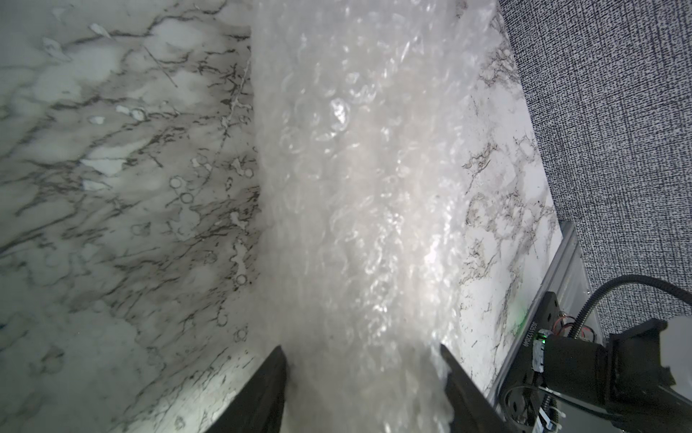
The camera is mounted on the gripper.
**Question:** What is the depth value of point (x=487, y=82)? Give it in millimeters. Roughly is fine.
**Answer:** 309 millimeters.

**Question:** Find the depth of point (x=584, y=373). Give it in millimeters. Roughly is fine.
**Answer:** 244 millimeters.

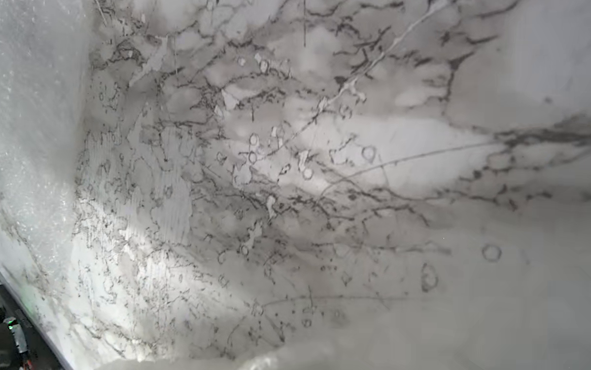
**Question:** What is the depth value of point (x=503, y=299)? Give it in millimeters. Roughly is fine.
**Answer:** 112 millimeters.

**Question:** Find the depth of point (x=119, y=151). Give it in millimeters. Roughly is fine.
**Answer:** 233 millimeters.

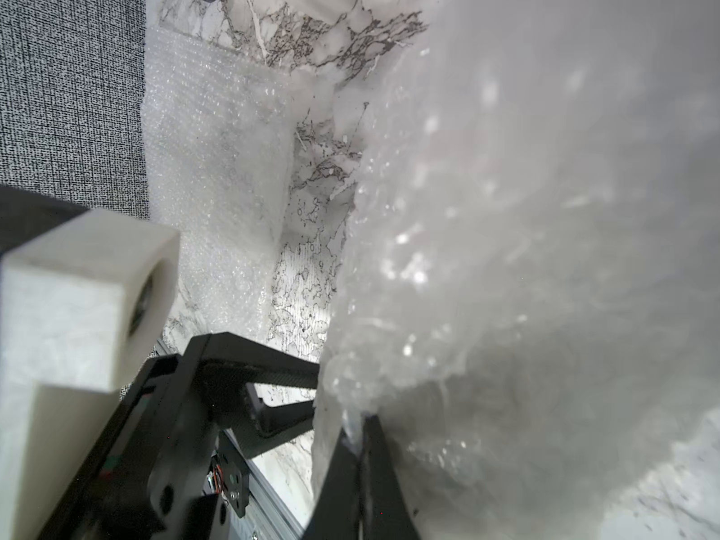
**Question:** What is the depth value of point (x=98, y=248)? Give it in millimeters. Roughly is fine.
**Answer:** 67 millimeters.

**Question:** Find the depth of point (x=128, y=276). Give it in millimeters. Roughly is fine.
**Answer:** 64 millimeters.

